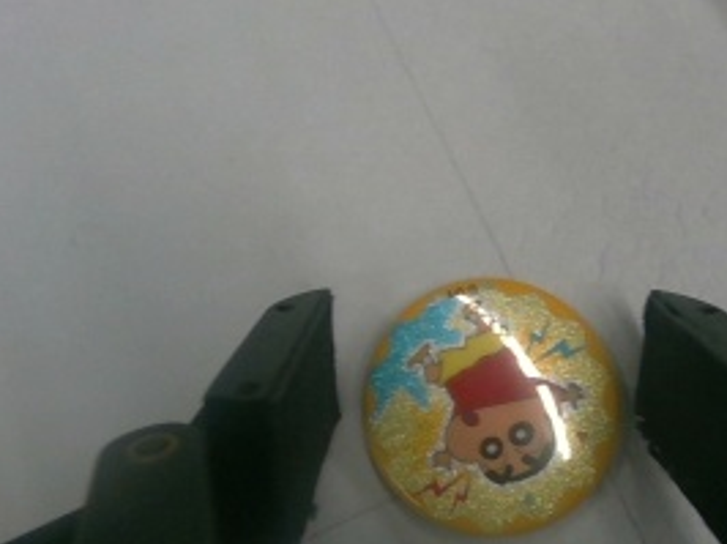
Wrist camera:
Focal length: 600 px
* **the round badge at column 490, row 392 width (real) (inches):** 1.7
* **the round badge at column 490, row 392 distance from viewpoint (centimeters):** 10.1
